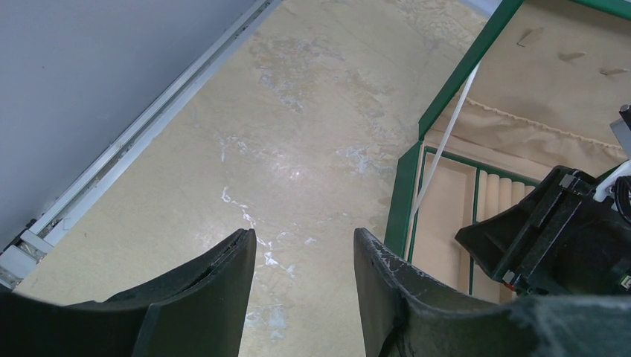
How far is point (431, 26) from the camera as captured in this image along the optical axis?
0.491m

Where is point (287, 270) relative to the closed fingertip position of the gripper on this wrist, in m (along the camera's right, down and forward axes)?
(-0.028, 0.071, 0.198)

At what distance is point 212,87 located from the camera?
0.400 metres

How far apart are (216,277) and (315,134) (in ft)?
1.061

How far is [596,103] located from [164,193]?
0.444 m

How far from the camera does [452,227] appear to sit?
0.357 m

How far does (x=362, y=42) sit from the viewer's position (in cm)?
46.0

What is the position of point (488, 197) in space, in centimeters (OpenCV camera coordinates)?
(18.6, 1.7, 35.1)

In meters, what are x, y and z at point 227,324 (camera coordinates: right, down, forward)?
(-0.029, 0.045, 0.100)

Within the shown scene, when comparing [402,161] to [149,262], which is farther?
[402,161]

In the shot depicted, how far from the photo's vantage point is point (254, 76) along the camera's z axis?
16.29 inches

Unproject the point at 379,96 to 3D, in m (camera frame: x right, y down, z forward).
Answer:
(0.080, -0.116, 0.435)

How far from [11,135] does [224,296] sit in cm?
30.7

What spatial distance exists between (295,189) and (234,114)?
0.397ft

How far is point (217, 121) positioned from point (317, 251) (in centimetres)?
19.5

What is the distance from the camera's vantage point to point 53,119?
30.2 centimetres

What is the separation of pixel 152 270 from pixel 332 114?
0.901 ft

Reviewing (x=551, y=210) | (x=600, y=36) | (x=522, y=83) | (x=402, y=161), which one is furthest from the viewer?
(x=402, y=161)

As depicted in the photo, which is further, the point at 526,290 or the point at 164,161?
the point at 164,161

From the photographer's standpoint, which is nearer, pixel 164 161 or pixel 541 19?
pixel 541 19

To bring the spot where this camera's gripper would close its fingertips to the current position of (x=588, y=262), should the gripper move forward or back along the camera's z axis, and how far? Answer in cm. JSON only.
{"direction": "forward", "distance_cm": 5.1}

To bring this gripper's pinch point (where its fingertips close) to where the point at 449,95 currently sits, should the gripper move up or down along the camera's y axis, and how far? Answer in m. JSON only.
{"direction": "up", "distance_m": 0.109}

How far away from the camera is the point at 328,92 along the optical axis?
16.69 inches

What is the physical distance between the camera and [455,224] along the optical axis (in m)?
0.359

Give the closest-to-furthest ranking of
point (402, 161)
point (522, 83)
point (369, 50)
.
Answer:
point (522, 83) → point (402, 161) → point (369, 50)

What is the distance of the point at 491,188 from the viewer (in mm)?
354

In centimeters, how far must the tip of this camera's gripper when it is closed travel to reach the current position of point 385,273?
6.3
